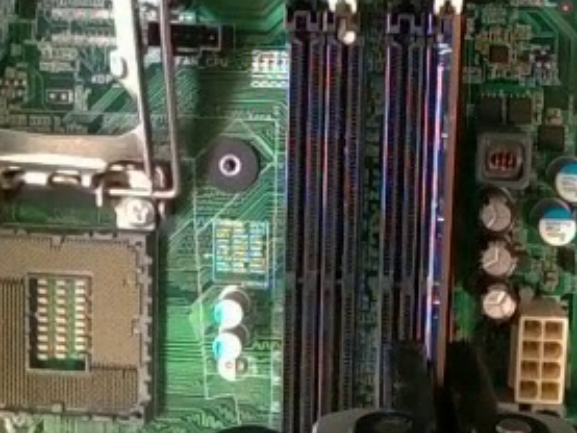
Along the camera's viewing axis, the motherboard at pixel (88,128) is 18cm out.
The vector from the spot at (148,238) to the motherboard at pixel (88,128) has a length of 3cm.
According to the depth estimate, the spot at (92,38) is 18cm from the camera.
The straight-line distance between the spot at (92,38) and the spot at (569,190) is 11cm.
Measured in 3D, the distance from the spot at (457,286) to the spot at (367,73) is 5cm.
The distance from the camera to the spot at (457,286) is 17cm.
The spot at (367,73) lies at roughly 17cm from the camera.
